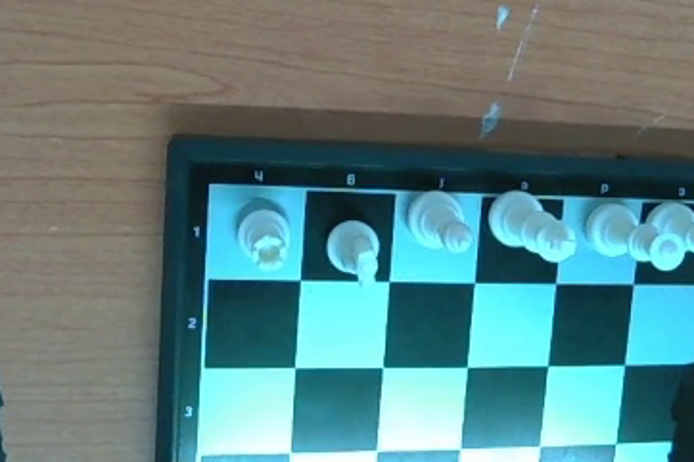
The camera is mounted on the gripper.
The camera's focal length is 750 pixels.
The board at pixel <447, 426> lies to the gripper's right.
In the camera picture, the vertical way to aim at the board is down.
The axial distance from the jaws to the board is 132 mm.
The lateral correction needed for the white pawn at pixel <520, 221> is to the right.
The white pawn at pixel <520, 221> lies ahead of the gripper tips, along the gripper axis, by 147 mm.
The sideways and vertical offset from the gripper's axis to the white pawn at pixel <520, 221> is 62 mm to the right and 61 mm down.
